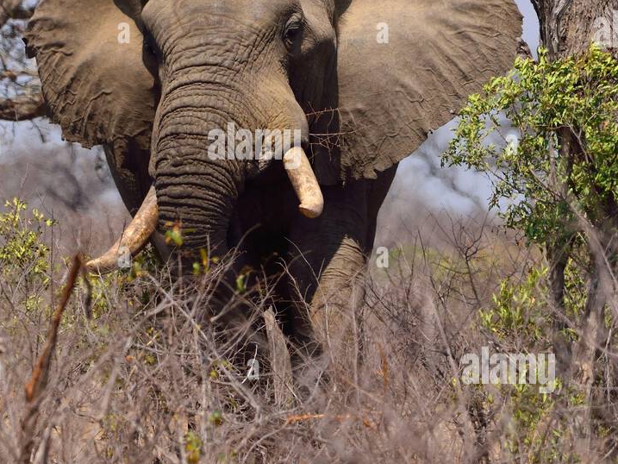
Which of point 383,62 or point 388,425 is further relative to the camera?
point 383,62

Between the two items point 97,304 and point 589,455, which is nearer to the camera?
point 589,455

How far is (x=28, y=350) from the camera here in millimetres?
11169

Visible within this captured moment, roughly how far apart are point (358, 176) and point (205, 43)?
215 cm

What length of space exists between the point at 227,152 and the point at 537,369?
1.98 meters

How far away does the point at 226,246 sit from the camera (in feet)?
45.9

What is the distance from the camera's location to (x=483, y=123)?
13497 mm

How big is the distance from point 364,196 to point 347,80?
0.78 metres

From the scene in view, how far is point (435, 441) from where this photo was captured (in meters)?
10.7

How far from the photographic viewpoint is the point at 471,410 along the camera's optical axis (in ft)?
40.5

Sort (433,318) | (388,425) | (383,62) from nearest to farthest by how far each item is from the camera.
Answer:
(388,425) < (433,318) < (383,62)

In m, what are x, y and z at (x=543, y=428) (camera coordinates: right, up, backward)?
(0.98, -0.82, -11.44)

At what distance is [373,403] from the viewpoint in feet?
38.9

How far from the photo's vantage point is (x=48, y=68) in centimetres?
1693

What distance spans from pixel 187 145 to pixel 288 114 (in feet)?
2.37

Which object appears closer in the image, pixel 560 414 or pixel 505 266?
pixel 560 414

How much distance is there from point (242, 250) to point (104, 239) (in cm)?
704

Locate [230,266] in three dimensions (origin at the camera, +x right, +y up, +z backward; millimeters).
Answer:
(-371, -161, -12914)

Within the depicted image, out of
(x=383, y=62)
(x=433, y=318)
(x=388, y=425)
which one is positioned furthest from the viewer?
(x=383, y=62)

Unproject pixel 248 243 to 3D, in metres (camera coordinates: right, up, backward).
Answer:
(-0.35, -0.07, -15.81)

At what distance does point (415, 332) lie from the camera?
13109mm

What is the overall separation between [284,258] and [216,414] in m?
5.97

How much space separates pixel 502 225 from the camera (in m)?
14.7
